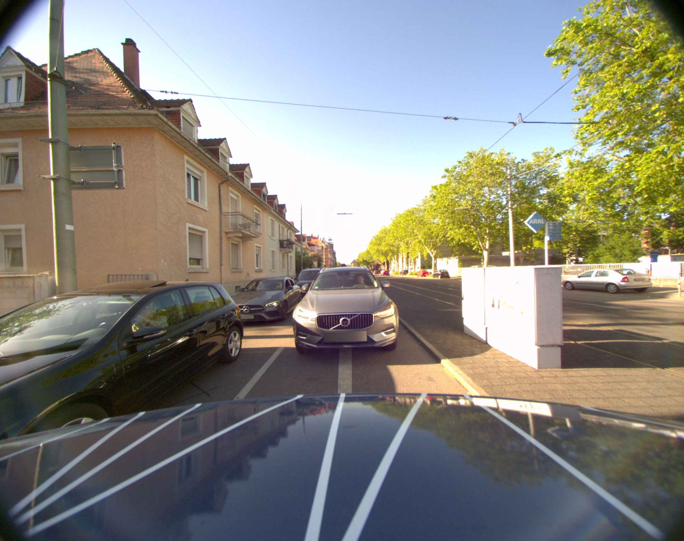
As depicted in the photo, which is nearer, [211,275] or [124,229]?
[124,229]

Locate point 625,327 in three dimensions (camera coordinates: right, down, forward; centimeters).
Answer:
(681, 131, 579)

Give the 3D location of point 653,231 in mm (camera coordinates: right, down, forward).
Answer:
(47751, -6456, 36989)

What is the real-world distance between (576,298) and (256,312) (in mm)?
14803

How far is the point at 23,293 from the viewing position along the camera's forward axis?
227 inches

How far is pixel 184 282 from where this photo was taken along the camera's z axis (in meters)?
10.8

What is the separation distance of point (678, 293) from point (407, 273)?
167 feet

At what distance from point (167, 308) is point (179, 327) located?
1.13 feet

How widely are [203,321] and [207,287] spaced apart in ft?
32.3

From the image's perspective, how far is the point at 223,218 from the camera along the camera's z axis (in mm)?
14461

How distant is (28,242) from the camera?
923cm

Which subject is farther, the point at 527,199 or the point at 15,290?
the point at 527,199

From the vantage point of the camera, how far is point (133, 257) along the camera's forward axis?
924 centimetres

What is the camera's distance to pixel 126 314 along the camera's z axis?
2.63m

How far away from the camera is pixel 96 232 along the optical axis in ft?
30.2

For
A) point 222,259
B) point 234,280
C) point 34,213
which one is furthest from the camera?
point 234,280

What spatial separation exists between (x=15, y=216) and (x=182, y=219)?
18.2 feet

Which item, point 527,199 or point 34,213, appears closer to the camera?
point 34,213

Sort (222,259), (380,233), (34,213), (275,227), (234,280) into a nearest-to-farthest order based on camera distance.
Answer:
1. (34,213)
2. (222,259)
3. (234,280)
4. (275,227)
5. (380,233)

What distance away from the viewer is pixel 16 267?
9.76 metres

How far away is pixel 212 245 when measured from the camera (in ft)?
43.3

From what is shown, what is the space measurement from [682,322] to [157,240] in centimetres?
1658

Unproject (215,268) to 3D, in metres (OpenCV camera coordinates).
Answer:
(-7.17, -0.25, 13.49)
